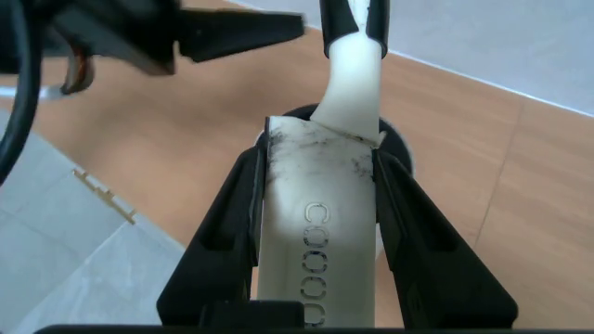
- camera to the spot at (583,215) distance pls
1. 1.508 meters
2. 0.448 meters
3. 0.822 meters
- 2. 0.448 meters
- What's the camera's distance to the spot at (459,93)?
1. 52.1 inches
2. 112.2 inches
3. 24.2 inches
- 3. 24.2 inches
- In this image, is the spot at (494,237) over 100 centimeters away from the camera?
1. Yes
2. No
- 2. No
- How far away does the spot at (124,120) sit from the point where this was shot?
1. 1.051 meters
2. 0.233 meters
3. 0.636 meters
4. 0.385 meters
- 3. 0.636 meters
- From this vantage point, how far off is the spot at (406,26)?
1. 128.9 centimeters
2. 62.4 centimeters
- 2. 62.4 centimeters
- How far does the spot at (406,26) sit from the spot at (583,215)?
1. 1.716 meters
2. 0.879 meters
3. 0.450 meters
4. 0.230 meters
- 3. 0.450 meters
